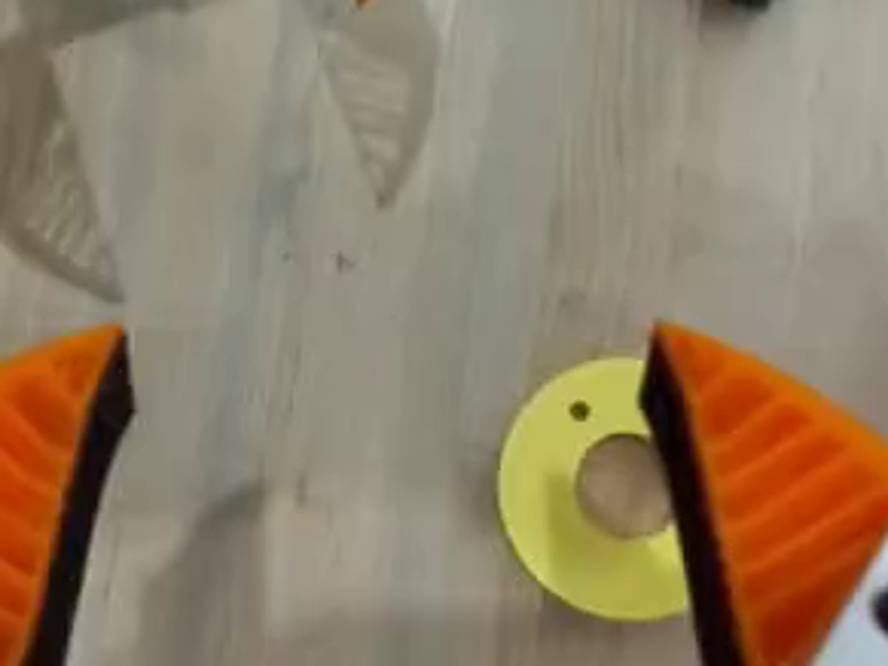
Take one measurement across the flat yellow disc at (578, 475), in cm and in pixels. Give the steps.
Physical size ≈ 8.2 cm
Edges: (559, 377), (606, 617)
Size in pixels = sqrt((606 - 559)^2 + (617 - 377)^2) = 245 px
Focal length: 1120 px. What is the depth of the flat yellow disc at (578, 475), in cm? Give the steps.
Depth = focal length * physical size / size in pixels = 1120 * 8.2 / 245 = 37.5 cm
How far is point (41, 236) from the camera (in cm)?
41.6
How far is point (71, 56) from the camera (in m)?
0.427
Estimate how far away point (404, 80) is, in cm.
42.1
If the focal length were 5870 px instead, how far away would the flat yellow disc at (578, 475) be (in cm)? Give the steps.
Depth = focal length * physical size / size in pixels = 5870 * 8.2 / 245 = 196.5 cm
